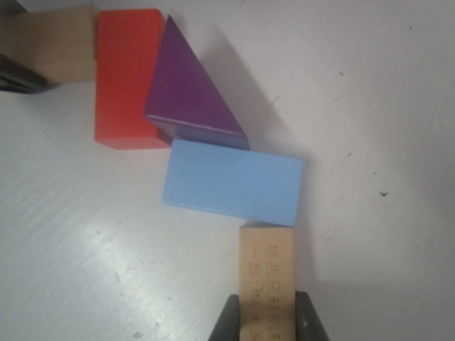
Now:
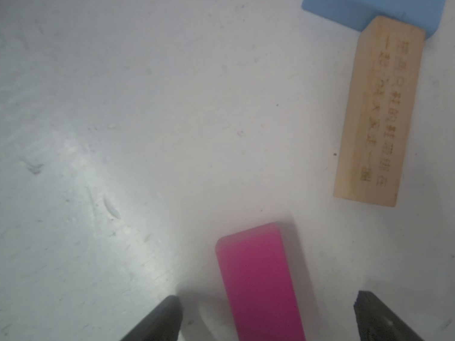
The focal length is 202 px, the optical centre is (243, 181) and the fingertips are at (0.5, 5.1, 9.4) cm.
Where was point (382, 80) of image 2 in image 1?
[256, 290]
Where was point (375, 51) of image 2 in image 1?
[244, 262]
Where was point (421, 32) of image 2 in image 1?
[288, 231]
